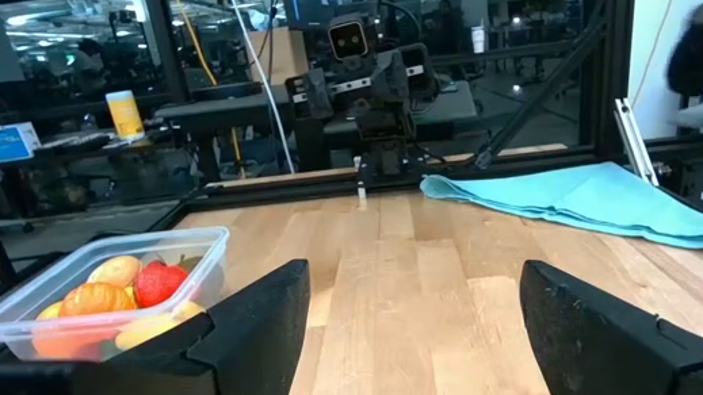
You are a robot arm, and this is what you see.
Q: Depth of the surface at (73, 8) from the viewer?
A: Around 3447 mm.
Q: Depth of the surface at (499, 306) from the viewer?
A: Around 398 mm.
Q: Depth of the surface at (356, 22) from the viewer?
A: Around 551 mm.
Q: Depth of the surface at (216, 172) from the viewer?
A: Around 2330 mm.
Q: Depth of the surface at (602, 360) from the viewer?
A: Around 70 mm.
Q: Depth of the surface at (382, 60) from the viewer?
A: Around 536 mm.
